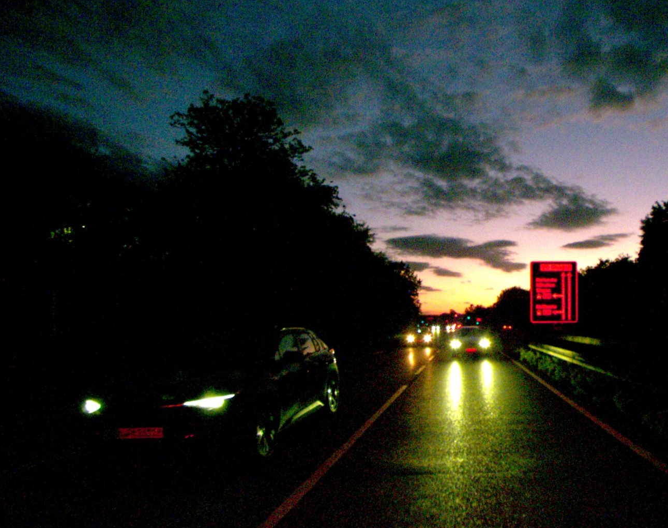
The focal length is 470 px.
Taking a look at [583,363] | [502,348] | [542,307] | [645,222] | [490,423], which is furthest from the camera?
[645,222]

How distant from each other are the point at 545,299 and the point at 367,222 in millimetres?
41068

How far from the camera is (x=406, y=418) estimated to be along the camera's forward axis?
8.16 m

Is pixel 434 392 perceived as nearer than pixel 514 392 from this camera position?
No

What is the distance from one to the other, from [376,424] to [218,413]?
11.3ft

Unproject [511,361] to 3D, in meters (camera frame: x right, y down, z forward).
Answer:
(7.27, 3.95, 18.21)

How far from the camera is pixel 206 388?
5903 mm

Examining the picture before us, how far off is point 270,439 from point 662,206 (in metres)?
37.5

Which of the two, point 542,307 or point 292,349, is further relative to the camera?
point 542,307

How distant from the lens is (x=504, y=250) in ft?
77.9

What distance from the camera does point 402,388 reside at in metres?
12.2

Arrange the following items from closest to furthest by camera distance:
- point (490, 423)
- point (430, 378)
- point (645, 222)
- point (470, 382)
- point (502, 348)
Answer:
1. point (490, 423)
2. point (470, 382)
3. point (430, 378)
4. point (502, 348)
5. point (645, 222)

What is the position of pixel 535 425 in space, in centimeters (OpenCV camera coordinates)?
(322, 258, 688)

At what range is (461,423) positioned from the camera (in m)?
7.42

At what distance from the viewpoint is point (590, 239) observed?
894 inches

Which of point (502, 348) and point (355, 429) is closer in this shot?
point (355, 429)

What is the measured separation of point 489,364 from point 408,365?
131 inches

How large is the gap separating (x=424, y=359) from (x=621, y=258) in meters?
39.6

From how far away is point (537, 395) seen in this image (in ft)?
31.6

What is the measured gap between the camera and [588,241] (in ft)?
72.9

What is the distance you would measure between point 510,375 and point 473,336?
9.20 meters

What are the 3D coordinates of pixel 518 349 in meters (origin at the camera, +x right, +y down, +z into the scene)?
(8.82, 4.01, 21.22)

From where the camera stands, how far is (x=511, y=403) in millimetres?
9014
